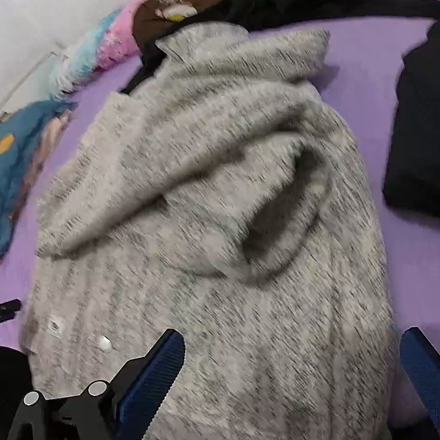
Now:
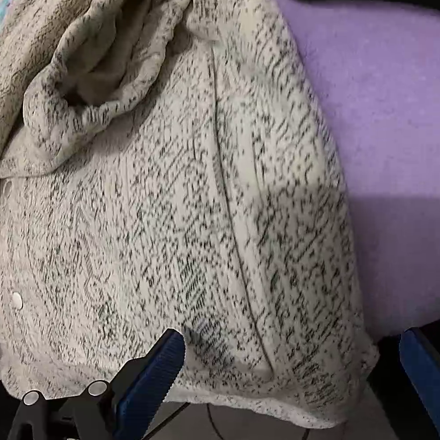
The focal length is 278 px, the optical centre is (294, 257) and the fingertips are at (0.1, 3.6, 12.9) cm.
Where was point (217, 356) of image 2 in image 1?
[299, 427]
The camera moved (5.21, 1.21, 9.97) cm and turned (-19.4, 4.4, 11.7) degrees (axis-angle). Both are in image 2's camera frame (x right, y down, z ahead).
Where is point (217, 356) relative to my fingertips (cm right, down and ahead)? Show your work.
Same point in image 1: (299, 427)
Lens distortion: too large to triangulate
Estimated depth ≈ 10.9 cm
Right of the camera ≈ -3.3 cm
Down from the camera ≈ 4.2 cm
Offset = (right, down, depth) − fingertips = (-3.3, 4.2, 10.9) − (0.1, 3.6, 12.9) = (-3.4, 0.6, -2.0) cm
Would closing now pinch that exact spot? maybe
